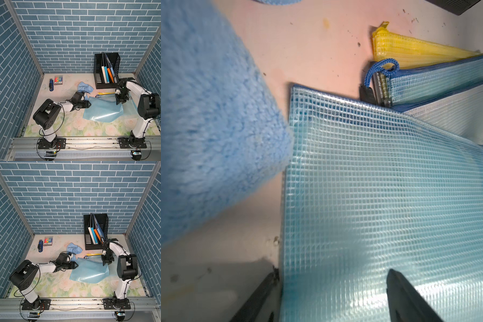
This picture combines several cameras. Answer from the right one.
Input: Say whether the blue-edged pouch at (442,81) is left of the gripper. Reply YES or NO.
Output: NO
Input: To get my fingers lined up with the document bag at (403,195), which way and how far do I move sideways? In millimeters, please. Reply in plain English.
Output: The lateral shift required before the jaws line up with the document bag at (403,195) is 52 millimeters to the right.
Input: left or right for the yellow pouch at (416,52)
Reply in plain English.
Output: To reach the yellow pouch at (416,52), the hand has to go right.
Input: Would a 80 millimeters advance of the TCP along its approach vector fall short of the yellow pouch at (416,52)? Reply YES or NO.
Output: YES
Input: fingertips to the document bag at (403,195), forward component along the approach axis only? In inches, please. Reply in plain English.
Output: The document bag at (403,195) lies ahead of the gripper tips, along the gripper axis, by 2.0 inches.
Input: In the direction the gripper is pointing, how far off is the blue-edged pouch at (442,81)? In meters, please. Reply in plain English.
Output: Depth-wise, along the approach, the blue-edged pouch at (442,81) lies in front of the fingers by 0.178 meters.
